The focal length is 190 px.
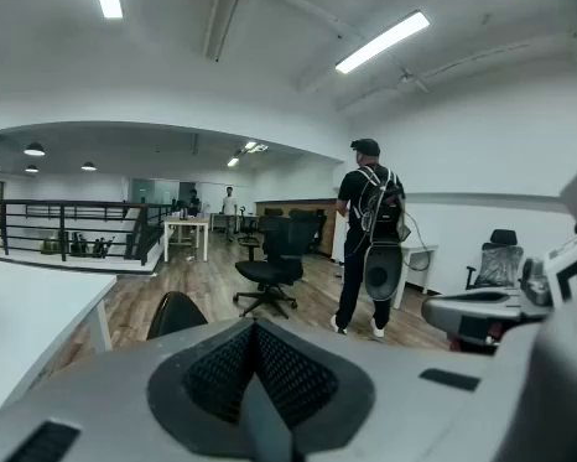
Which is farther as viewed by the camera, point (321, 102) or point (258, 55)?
point (321, 102)

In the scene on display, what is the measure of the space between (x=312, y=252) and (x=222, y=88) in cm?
397.9

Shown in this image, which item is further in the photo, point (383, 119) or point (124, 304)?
point (383, 119)

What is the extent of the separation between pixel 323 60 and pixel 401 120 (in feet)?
5.19

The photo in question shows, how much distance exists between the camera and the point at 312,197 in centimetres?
491.8

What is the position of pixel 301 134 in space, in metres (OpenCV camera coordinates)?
(0.275, -1.723, 3.156)

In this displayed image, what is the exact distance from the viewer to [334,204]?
13.878ft

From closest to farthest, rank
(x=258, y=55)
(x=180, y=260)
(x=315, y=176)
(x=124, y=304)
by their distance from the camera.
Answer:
(x=124, y=304) < (x=258, y=55) < (x=180, y=260) < (x=315, y=176)

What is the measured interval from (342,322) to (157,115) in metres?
3.38

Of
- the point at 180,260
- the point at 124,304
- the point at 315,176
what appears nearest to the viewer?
the point at 124,304

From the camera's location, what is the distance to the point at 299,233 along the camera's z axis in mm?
1967

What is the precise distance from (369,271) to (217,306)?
1.46m

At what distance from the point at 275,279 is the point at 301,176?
4.25 metres

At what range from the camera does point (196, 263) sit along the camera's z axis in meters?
3.01

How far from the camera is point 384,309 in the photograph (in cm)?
151.4

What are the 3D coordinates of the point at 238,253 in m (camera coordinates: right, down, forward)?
(-1.126, 0.516, 4.118)

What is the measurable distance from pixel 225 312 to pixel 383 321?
1.45 meters

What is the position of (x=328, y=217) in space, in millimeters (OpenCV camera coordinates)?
(941, -314, 4401)

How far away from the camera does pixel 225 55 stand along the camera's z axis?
7.048ft

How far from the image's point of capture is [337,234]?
4.06 metres

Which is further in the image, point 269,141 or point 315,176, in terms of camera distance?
point 315,176

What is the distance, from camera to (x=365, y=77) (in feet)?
8.11

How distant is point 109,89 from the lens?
150.7 cm
